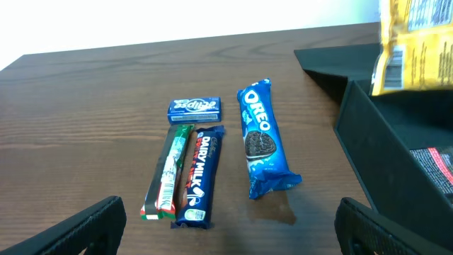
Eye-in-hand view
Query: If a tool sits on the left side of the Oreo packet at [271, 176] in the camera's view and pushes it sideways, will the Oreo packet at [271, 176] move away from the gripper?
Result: yes
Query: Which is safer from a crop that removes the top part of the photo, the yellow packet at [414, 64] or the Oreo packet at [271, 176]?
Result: the Oreo packet
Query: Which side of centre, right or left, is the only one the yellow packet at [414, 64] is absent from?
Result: left
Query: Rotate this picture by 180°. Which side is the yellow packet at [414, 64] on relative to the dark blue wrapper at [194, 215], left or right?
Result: left
